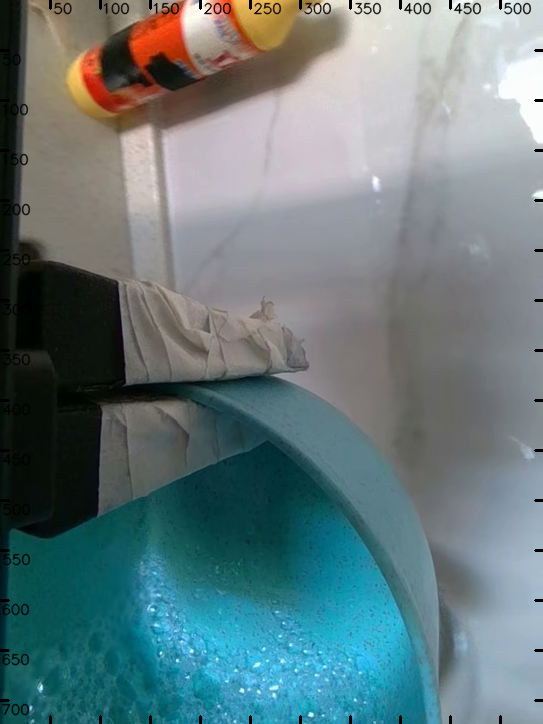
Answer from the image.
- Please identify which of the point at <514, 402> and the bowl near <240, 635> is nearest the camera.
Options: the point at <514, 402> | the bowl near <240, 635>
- the bowl near <240, 635>
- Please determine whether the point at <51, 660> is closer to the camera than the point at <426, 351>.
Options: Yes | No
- Yes
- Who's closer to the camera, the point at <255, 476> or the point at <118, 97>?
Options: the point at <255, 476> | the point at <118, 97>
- the point at <255, 476>
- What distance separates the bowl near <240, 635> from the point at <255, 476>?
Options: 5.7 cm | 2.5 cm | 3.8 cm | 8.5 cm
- 5.7 cm
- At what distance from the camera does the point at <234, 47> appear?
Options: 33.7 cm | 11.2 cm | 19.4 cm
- 33.7 cm
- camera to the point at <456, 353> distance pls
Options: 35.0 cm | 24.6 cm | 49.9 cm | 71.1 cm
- 35.0 cm
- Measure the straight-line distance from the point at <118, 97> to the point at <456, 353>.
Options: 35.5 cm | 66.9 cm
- 35.5 cm
